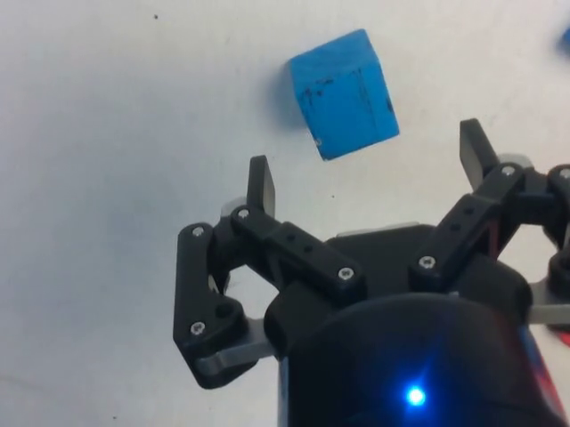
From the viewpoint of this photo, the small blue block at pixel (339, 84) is 29.5cm away.
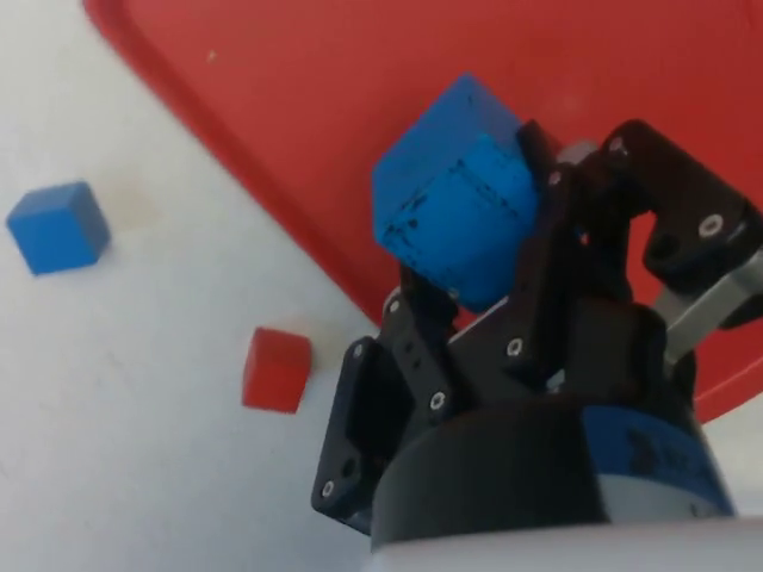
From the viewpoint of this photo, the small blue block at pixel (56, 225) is 30.5cm away.
